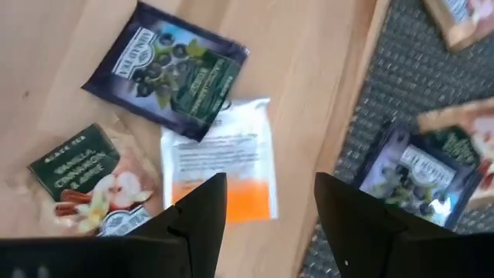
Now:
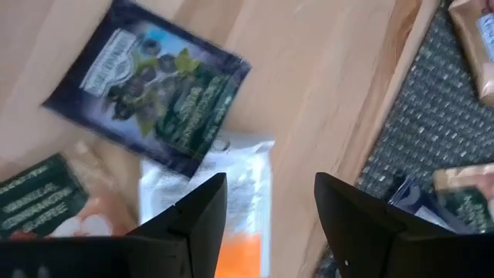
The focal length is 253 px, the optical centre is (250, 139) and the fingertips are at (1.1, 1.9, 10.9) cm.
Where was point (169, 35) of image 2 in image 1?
[180, 29]
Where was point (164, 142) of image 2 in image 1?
[178, 113]
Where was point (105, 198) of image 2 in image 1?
[133, 158]
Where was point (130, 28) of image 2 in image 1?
[149, 26]
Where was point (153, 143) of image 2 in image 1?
[170, 113]
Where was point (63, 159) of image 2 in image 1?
[98, 128]
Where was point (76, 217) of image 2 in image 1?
[111, 175]
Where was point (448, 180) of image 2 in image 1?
[432, 122]
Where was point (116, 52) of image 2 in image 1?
[139, 44]
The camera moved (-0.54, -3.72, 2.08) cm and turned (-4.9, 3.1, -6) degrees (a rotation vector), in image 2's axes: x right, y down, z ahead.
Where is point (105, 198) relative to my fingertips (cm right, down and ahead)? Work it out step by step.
Match in image 1: (133, 158)
Lens distortion: small
Corrected for the turn = (133, 158) rotated by (4.9, -3.1, 6) degrees = (116, 123)
Disparity in y = 123 − 198 = -75 px
Pixels from centre = 123 − 139 = -16 px
Depth = (focal length × move down − pixels from centre × move ahead) ÷ disparity = (253 × (-3.72) − (-16) × 2.08) ÷ (-75) = (-941.16 − (-33.28)) ÷ (-75) = -907.88 ÷ (-75) = 12.1 cm
Right of the camera = (x − centre x) × depth ÷ focal length = (105 − 250) × 12.1 ÷ 253 = -6.9 cm
Down from the camera = (y − centre y) × depth ÷ focal length = (198 − 139) × 12.1 ÷ 253 = 2.8 cm
From the fingertips = (right, down, depth) − fingertips = (-6.9, 2.8, 12.1) − (1.1, 1.9, 10.9) = (-8.0, 0.9, 1.2) cm
If I closed now, would that point be between the fingertips? no
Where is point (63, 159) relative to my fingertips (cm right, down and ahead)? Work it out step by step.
Match in image 1: (98, 128)
Lens distortion: small
Corrected for the turn = (98, 128) rotated by (4.9, -3.1, 6) degrees = (80, 88)
Disparity in y = 88 − 159 = -71 px
Pixels from centre = 88 − 139 = -51 px
Depth = (focal length × move down − pixels from centre × move ahead) ÷ disparity = (253 × (-3.72) − (-51) × 2.08) ÷ (-71) = (-941.16 − (-106.08)) ÷ (-71) = -835.08 ÷ (-71) = 11.8 cm
Right of the camera ≈ -8.9 cm
Down from the camera ≈ 1.0 cm
From the fingertips = (right, down, depth) − fingertips = (-8.9, 1.0, 11.8) − (1.1, 1.9, 10.9) = (-10.0, -0.9, 0.9) cm
If I closed now, would that point be between the fingertips? no
